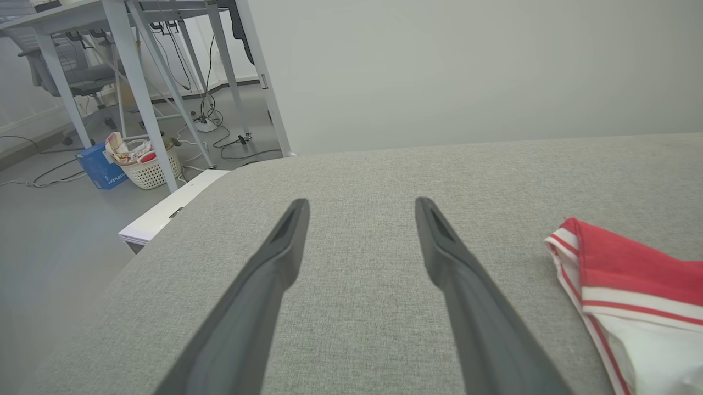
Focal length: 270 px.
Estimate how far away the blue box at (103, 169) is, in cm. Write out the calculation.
Actual size ≈ 22.8 cm
Edges: (89, 147), (114, 187)
Size in the image = √((114 - 89)² + (187 - 147)²) = 47 px
Distance = focal length · actual size / size in the image = 270 · 22.8 / 47 = 131.0 cm
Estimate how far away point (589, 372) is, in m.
0.152
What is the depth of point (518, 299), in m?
0.194
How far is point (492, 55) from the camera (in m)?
0.534
